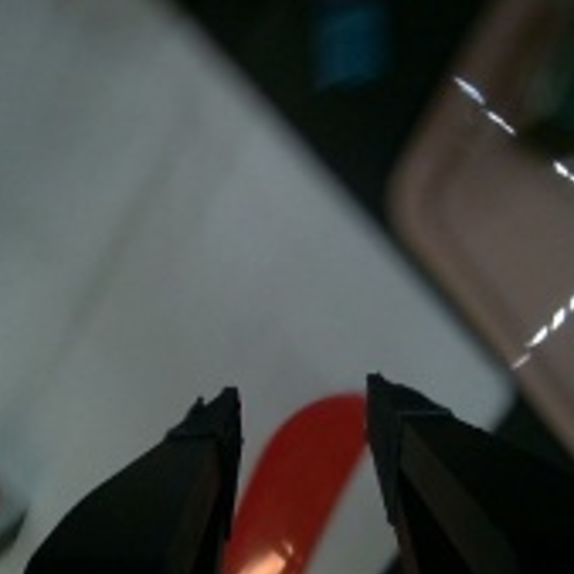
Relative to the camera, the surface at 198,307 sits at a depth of 249 mm.
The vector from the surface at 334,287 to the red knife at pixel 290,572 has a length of 104 mm.
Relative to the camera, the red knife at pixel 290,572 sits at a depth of 247 mm.
